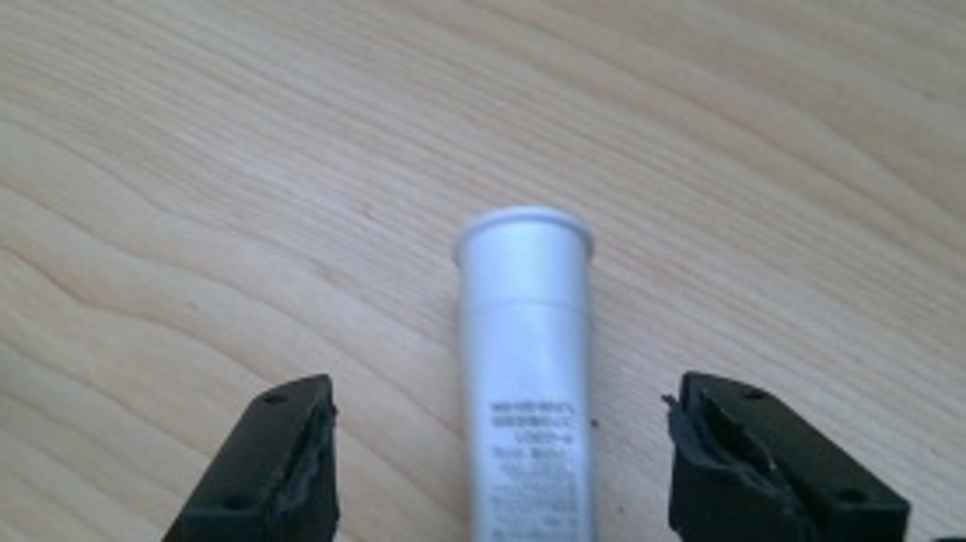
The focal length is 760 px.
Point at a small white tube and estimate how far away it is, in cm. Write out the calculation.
Position in the image: (533, 519)
Edges: (470, 486), (589, 483)
Size in pixels = √((589 - 470)² + (486 - 483)²) = 119 px
True size ≈ 1.9 cm
Distance = focal length × true size / size in pixels = 760 × 1.9 / 119 = 12.1 cm
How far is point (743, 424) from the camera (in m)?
0.085
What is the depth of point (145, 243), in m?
0.166
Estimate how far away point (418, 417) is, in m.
0.147
